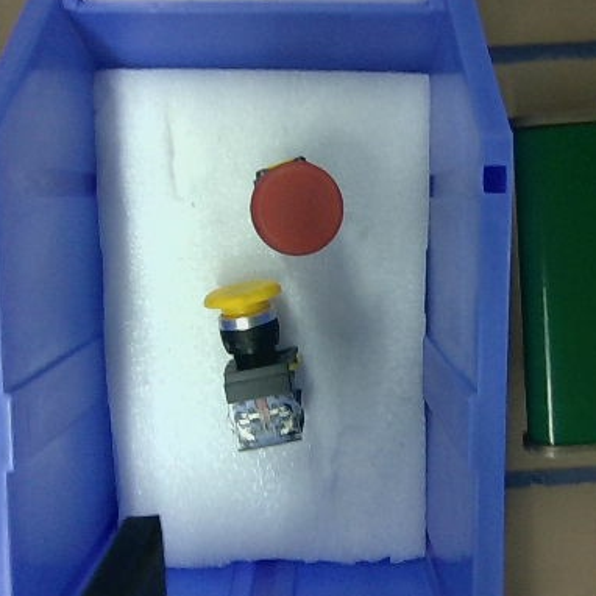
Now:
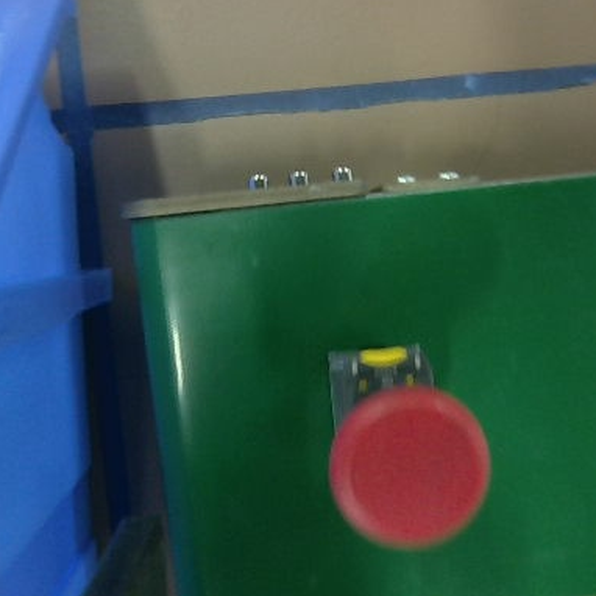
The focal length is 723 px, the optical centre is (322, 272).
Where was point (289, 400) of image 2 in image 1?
out of view
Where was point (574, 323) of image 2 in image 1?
out of view
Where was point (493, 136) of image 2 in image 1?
out of view
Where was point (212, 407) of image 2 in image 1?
[575, 265]
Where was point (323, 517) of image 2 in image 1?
out of view
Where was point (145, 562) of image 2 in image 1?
on the gripper
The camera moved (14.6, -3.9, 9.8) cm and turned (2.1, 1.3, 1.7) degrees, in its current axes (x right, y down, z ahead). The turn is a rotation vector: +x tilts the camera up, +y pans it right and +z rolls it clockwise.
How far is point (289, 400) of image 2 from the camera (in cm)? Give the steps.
Match in image 1: out of view, so can't triangulate
Depth ≈ 24.1 cm
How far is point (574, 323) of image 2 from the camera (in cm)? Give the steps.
Match in image 1: out of view, so can't triangulate
Depth ≈ 24.5 cm
